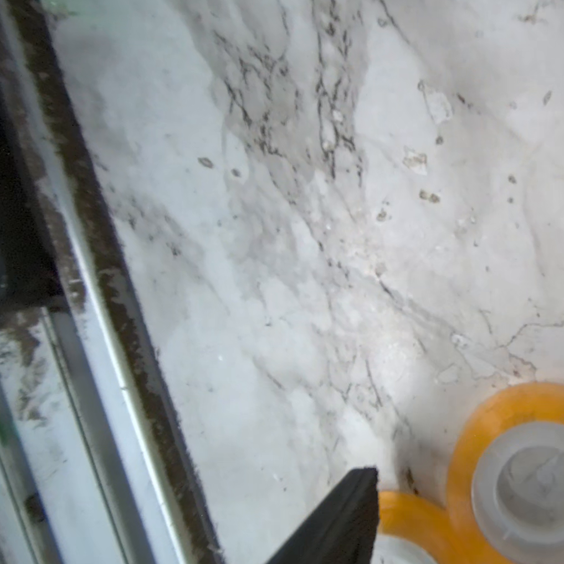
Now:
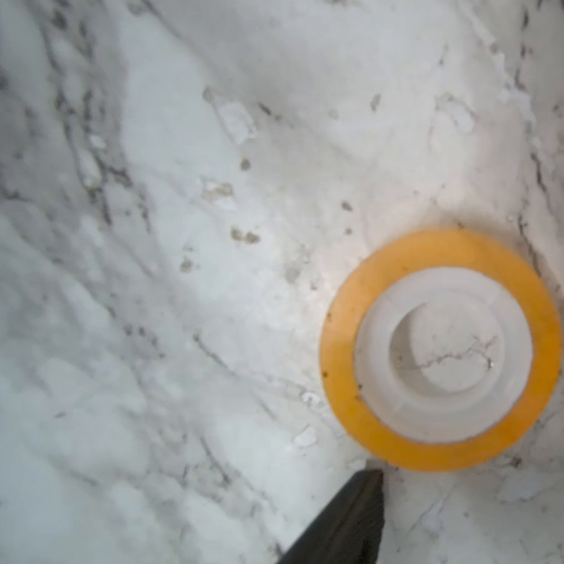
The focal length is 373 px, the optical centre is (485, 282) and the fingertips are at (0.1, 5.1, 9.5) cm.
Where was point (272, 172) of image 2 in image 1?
[458, 147]
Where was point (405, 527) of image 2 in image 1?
[521, 476]
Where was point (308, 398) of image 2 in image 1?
[456, 339]
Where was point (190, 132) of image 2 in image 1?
[404, 112]
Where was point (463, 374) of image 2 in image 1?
out of view
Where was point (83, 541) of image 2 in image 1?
[262, 434]
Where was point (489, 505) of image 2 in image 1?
out of view
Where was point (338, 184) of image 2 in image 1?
[508, 161]
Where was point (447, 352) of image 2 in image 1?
out of view
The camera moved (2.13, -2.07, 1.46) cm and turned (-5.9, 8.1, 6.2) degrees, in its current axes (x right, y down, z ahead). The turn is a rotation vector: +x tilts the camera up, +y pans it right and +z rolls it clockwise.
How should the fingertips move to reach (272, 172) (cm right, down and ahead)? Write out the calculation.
In image 1: (458, 147)
Lens distortion: small
With the camera's turn undone = (458, 147) rotated by (5.9, -8.1, -6.2) degrees = (384, 105)
Parallax in x = 384 − 272 = 112 px
Pixels from centre = 384 − 485 = -101 px
Depth = (focal length × move right − pixels from centre × move ahead) / parallax = (373 × 2.13 − (-101) × 1.46) / 112 = (794.49 − (-147.46)) / 112 = 941.95 / 112 = 8.4 cm
Right of the camera ≈ -4.8 cm
Down from the camera ≈ -2.3 cm
From the fingertips = (right, down, depth) − fingertips = (-4.8, -2.3, 8.4) − (0.1, 5.1, 9.5) = (-4.9, -7.4, -1.1) cm
Between the fingers? no
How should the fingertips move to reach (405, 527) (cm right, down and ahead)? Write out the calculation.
In image 1: (521, 476)
Lens distortion: small
With the camera's turn undone = (521, 476) rotated by (5.9, -8.1, -6.2) degrees = (485, 426)
Parallax in y = 426 − 527 = -101 px
Pixels from centre = 426 − 282 = 144 px
Depth = (focal length × move down − pixels from centre × move ahead) / parallax = (373 × (-2.07) − 144 × 1.46) / (-101) = (-772.11 − 210.24) / (-101) = -982.35 / (-101) = 9.7 cm
Right of the camera ≈ -2.1 cm
Down from the camera ≈ 6.0 cm
From the fingertips = (right, down, depth) − fingertips = (-2.1, 6.0, 9.7) − (0.1, 5.1, 9.5) = (-2.2, 0.9, 0.2) cm
Between the fingers? maybe
